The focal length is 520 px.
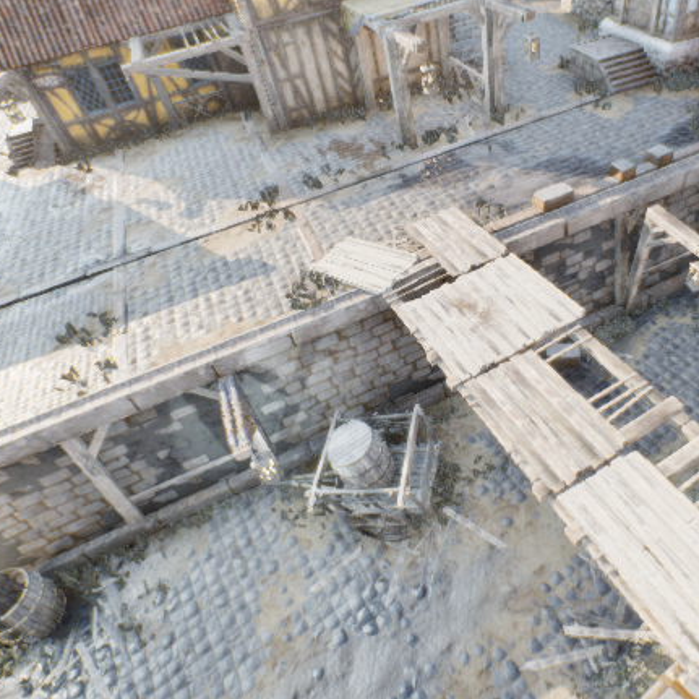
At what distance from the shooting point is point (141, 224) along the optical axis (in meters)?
13.6

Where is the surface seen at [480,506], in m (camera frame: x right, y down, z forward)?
(2.59, 2.99, 10.11)

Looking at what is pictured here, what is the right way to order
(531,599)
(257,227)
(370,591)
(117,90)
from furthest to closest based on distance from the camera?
1. (117,90)
2. (257,227)
3. (370,591)
4. (531,599)

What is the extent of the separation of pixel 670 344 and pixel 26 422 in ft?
42.7

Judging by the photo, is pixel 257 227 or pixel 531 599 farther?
pixel 257 227

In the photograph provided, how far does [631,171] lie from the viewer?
10212mm

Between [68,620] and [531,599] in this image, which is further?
[68,620]

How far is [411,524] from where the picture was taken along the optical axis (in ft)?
31.1

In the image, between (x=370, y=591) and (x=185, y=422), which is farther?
(x=185, y=422)

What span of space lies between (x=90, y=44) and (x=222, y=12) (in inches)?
152

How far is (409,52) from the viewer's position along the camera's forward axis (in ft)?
36.4

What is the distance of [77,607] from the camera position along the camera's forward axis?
11.0 metres

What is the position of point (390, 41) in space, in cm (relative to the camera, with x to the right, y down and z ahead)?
(100, -751, 1189)

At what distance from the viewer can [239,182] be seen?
14156 mm

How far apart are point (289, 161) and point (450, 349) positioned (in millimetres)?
8771

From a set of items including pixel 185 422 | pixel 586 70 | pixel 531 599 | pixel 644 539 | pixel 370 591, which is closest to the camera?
pixel 644 539

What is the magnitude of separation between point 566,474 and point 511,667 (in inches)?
152

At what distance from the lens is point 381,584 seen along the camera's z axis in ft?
31.8

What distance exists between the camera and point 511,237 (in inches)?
397

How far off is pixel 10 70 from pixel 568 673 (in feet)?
63.8

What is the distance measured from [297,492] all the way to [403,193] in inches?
279

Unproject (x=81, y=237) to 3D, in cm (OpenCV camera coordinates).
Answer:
(-659, -290, 1381)

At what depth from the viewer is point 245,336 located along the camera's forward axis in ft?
32.3
